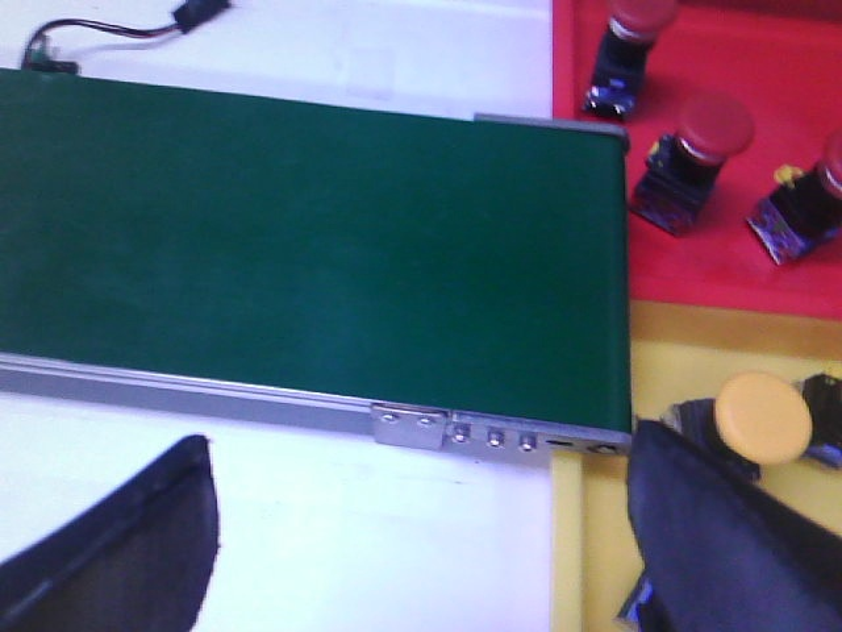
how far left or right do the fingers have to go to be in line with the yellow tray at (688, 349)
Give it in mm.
144 to the right
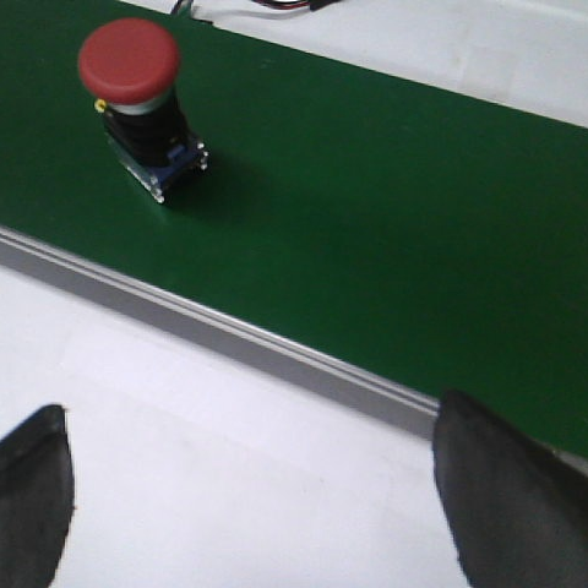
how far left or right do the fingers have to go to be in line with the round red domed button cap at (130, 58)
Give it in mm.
45 to the left
